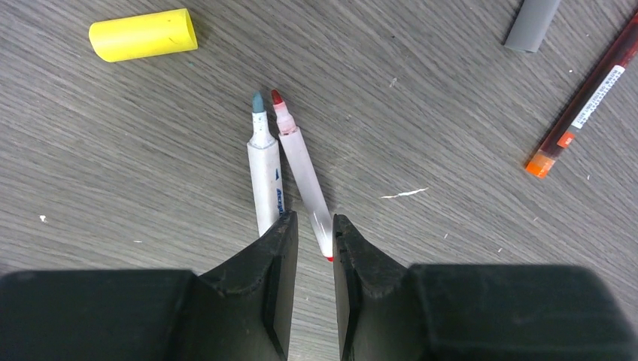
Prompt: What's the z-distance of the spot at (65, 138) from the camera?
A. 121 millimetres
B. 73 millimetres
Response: A.

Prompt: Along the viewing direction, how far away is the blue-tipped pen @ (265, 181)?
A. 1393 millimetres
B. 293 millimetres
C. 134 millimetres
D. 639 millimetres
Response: C.

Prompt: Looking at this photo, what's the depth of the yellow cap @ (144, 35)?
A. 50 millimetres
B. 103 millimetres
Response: B.

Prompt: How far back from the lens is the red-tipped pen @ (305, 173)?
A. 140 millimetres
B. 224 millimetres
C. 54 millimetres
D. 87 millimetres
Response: A.

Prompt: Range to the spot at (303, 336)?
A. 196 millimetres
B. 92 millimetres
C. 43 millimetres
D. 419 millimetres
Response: A.

